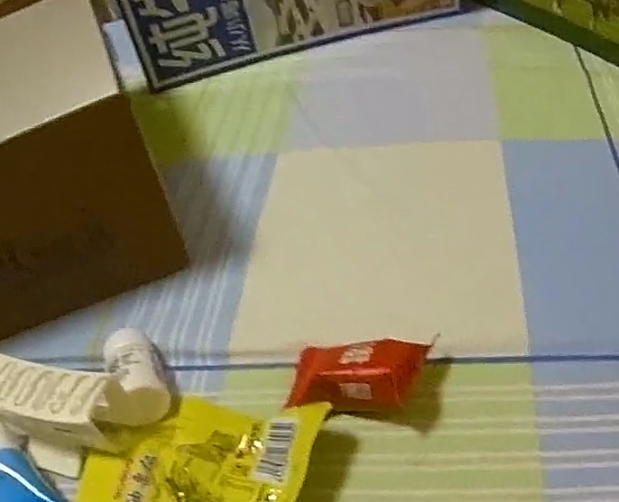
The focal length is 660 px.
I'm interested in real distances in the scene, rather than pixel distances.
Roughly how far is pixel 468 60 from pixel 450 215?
18.4 cm

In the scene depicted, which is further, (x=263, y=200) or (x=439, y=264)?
(x=263, y=200)

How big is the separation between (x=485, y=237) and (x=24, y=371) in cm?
24.7

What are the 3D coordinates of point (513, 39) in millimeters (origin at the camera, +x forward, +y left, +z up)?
(522, -169, 179)

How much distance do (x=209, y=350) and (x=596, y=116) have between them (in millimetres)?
306

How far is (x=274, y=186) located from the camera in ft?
1.379

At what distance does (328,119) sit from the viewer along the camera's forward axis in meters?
0.466

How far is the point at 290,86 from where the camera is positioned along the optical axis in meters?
0.509

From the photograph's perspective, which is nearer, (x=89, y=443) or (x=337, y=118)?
(x=89, y=443)

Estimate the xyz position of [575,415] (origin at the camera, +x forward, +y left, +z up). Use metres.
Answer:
(0.277, -0.119, -0.067)

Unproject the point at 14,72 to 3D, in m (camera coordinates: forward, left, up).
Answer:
(0.498, 0.229, 0.153)

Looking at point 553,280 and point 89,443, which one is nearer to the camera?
point 89,443

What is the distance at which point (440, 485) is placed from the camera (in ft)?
0.863

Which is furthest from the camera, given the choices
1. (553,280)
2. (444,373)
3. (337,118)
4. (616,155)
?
(337,118)

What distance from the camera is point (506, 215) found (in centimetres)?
37.3

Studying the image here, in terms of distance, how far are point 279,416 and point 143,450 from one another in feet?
0.204

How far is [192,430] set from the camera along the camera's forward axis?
0.284 meters

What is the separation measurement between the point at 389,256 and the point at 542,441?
133 millimetres

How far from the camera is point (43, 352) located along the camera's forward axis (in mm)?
349

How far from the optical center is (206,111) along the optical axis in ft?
1.647

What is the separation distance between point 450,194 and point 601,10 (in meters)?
0.221

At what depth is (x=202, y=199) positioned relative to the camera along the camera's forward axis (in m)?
0.423

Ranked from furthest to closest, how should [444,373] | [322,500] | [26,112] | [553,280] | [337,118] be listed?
[26,112]
[337,118]
[553,280]
[444,373]
[322,500]
